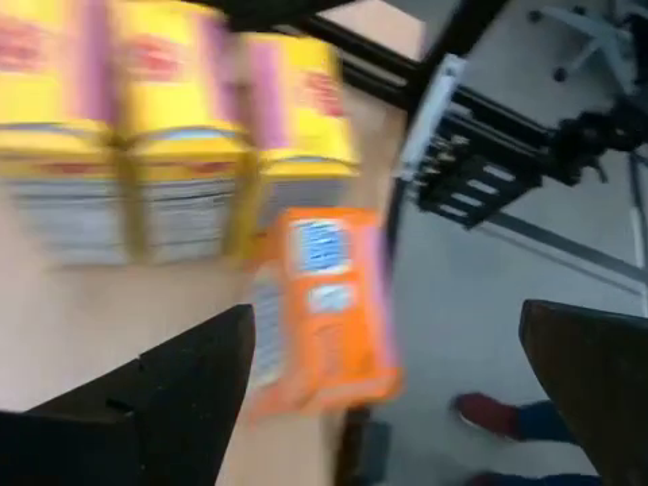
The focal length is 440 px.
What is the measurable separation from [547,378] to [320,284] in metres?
0.079

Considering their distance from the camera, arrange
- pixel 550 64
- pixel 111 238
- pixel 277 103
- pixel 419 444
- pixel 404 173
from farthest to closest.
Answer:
1. pixel 550 64
2. pixel 419 444
3. pixel 404 173
4. pixel 111 238
5. pixel 277 103

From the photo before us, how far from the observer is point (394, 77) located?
0.585 m

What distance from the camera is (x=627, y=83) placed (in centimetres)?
224.9

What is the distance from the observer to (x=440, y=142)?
2.091 feet

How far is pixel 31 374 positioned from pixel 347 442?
240 mm

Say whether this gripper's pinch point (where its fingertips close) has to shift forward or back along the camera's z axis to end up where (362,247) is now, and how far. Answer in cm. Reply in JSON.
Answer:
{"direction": "forward", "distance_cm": 5.2}

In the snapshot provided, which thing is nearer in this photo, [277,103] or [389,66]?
[277,103]

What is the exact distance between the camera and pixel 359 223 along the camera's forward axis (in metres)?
0.165

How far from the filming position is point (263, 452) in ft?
0.810

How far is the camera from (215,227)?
0.747ft

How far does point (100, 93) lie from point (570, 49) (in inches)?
111.96

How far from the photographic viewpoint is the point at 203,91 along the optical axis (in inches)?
6.44

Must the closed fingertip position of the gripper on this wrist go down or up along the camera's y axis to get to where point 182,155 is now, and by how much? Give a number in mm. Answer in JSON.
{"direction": "up", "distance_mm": 52}

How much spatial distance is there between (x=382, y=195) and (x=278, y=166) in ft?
1.202

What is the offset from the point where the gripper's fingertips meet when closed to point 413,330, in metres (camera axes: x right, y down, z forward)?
(0.289, 0.274, 1.352)

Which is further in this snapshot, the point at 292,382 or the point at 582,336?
the point at 292,382

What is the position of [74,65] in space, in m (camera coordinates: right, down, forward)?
(-0.084, -0.060, 0.152)

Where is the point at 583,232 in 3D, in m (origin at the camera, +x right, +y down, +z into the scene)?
(1.168, -0.046, 1.894)

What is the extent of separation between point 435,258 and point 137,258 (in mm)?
1468

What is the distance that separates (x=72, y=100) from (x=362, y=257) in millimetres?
111

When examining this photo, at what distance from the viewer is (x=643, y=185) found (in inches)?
84.70

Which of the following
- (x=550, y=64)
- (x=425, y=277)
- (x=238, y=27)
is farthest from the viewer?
(x=550, y=64)

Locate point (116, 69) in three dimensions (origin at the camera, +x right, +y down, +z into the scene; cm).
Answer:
(-7.5, -6.3, 16.3)

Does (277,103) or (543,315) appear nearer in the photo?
(543,315)

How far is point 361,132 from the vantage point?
55.1cm

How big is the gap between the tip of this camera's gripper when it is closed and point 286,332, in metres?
0.055
